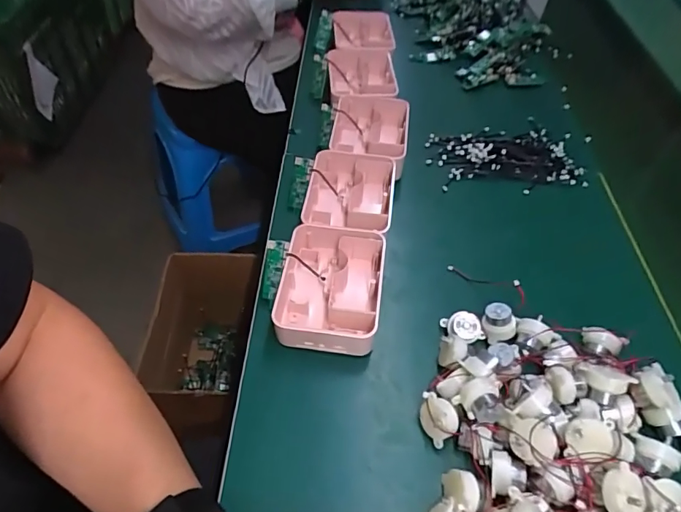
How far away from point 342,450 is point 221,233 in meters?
0.982

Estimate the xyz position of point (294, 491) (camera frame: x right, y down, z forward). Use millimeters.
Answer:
(-38, 191, 366)

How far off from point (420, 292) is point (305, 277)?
0.417ft

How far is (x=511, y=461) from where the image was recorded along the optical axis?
0.355m

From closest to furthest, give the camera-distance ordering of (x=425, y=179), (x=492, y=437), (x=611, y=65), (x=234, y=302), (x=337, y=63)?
(x=492, y=437) < (x=425, y=179) < (x=337, y=63) < (x=611, y=65) < (x=234, y=302)

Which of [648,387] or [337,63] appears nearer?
[648,387]

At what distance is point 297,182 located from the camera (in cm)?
54.6

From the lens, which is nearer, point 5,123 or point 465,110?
point 465,110

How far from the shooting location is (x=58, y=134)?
1.489m

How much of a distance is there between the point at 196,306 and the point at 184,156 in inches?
14.92

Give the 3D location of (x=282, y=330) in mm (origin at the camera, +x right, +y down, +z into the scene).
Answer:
(-53, 68, 415)

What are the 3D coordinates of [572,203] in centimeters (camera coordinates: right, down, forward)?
(29.5, -6.6, 57.2)

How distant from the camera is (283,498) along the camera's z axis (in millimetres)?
361

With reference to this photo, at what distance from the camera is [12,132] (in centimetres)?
142.4

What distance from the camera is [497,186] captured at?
1.951 feet

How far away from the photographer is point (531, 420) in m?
0.356

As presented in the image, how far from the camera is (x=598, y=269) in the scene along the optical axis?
1.705ft

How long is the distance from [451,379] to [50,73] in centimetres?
151.9

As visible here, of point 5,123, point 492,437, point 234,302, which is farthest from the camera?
point 5,123

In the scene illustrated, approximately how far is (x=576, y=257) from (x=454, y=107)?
1.116 feet

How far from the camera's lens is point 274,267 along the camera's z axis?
0.464 m

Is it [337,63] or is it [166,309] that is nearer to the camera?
[337,63]

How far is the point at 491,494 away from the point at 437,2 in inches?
31.65
